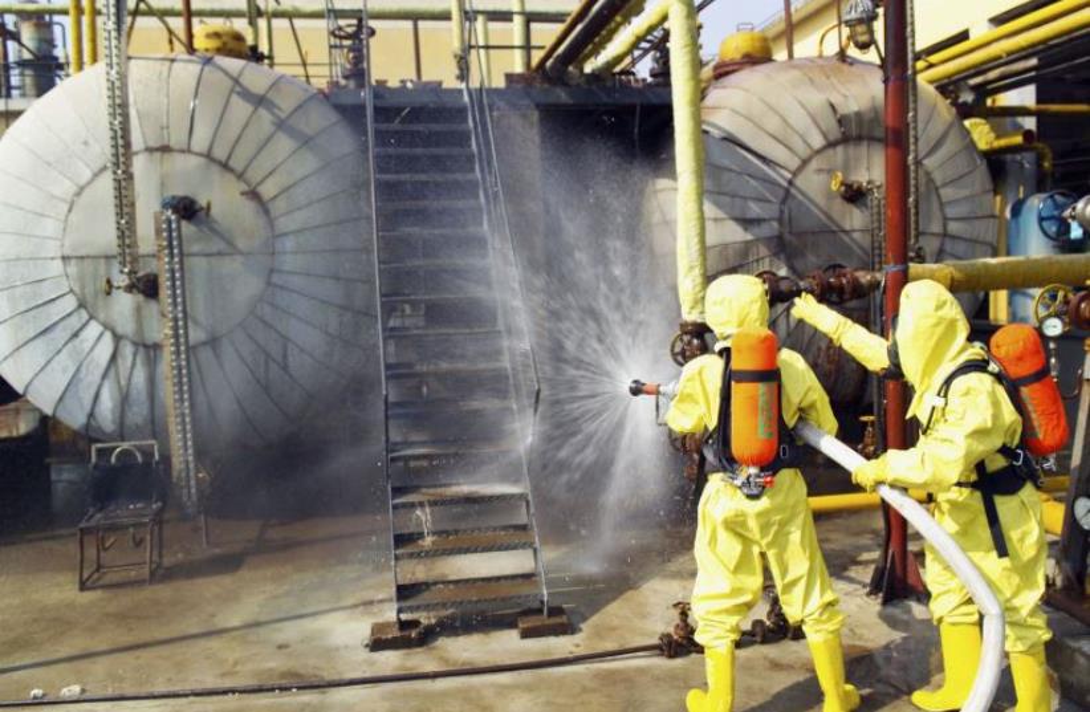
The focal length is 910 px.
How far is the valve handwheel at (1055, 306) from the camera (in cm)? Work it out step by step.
Edge pixels: (1032, 301), (1070, 301)
Physical size ≈ 21.2 cm
Size in the image = 1070 - 1032 = 38 px
Distance = focal length × physical size / size in the image = 910 × 21.2 / 38 = 507.7 cm
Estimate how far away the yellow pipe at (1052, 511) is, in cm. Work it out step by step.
Edge pixels: (1052, 497), (1052, 534)
Physical size ≈ 23.2 cm
Size in the image = 534 - 497 = 37 px
Distance = focal length × physical size / size in the image = 910 × 23.2 / 37 = 570.6 cm
